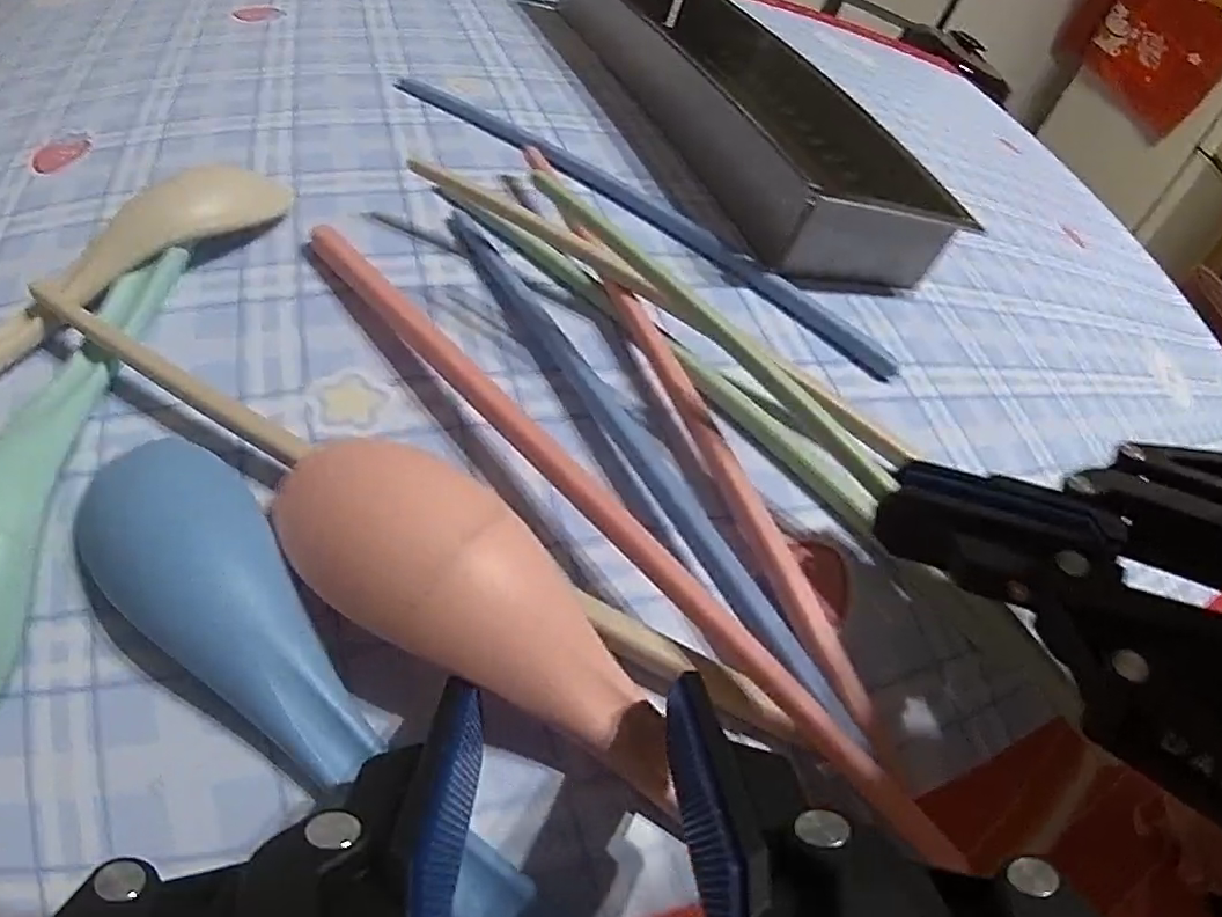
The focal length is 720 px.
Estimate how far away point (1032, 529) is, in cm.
13.1
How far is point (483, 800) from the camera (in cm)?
12.2
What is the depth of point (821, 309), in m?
0.222
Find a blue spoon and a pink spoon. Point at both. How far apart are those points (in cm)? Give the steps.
Blue spoon: pixel (177, 540), depth ≈ 11.6 cm
Pink spoon: pixel (414, 550), depth ≈ 11.5 cm
Gap in the image plane ≈ 4.6 cm
Depth gap = 11.6 - 11.5 = 0.1 cm
Total distance = √(gap in the image plane² + depth gap²) = √(4.6² + 0.1²) = 4.6 cm
